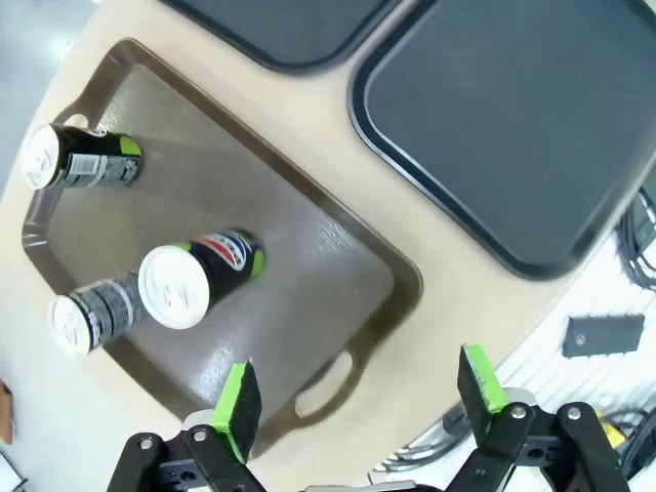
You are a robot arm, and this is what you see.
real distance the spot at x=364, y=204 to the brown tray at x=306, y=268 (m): 0.075
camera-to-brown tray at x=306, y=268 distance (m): 0.327
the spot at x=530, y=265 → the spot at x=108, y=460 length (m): 0.608
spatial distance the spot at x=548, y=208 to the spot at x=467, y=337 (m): 0.139
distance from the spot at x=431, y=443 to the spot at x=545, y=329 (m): 0.230
